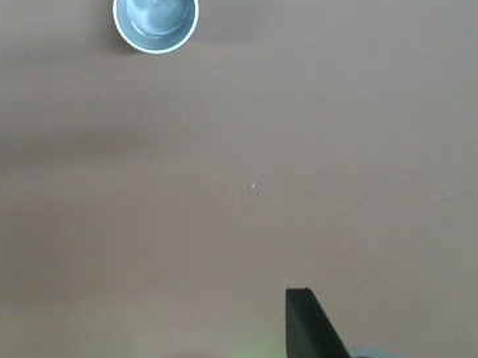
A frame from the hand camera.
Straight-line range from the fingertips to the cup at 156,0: 17.5 in.
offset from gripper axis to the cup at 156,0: 0.1 in to the left, 5.4 in up.
